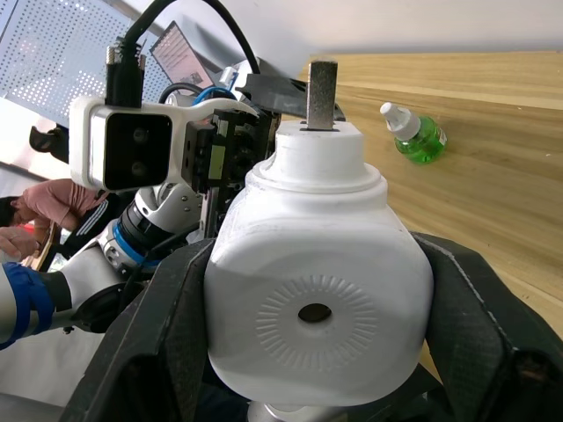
Prompt: Estimate the distance from the camera to the point at column 486, row 231. I need it in cm. Reply in plain English.
Response: Approximately 30.0 cm.

Prompt: Estimate depth: the point at column 75, row 31. I need it in cm. Reply in plain English.
Response: Depth: 96.3 cm.

Prompt: The point at column 210, row 219 — depth, in cm? Reply in plain English.
Response: Close to 19.3 cm.

